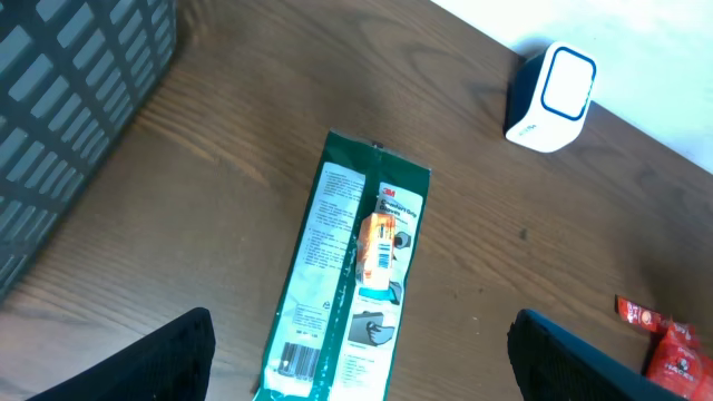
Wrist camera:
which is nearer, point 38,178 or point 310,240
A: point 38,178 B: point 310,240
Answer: A
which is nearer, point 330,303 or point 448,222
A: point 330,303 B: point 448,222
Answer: A
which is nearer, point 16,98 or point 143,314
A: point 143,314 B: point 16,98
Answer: B
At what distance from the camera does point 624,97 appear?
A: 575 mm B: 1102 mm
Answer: A
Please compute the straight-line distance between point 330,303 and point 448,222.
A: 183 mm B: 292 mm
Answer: A
